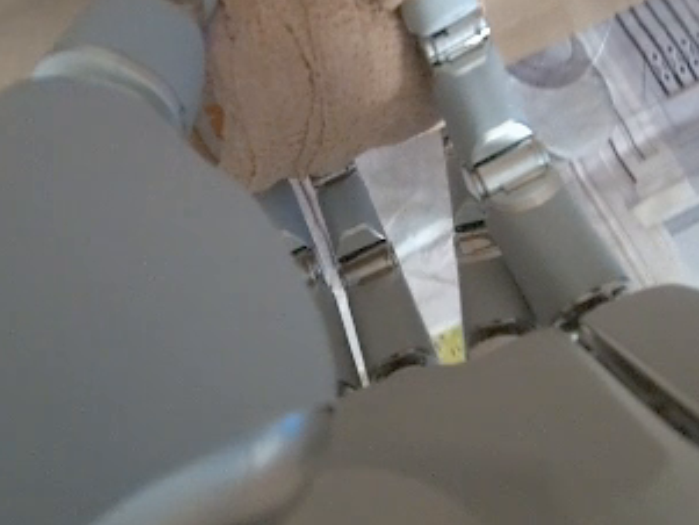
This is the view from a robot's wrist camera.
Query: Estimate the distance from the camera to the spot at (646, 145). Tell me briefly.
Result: Its depth is about 41.7 cm.
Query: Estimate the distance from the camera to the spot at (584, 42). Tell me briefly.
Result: Its depth is about 43.7 cm.
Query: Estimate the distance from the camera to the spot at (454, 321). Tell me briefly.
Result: Its depth is about 41.7 cm.
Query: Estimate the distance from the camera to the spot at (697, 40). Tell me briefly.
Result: Its depth is about 42.7 cm.
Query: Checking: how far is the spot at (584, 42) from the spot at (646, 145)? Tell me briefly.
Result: Estimated: 9.6 cm.
